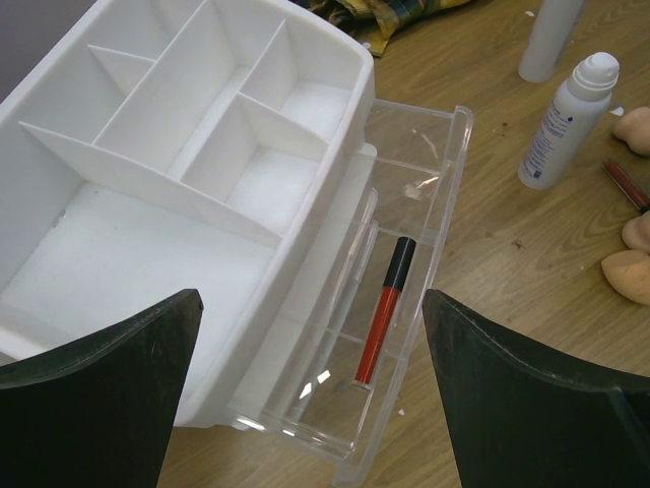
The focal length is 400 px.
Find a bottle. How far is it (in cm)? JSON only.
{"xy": [583, 97], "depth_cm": 33.0}
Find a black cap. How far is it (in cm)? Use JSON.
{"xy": [404, 249], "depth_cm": 26.7}
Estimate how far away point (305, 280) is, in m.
0.28
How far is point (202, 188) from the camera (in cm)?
21.6
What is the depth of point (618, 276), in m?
0.37
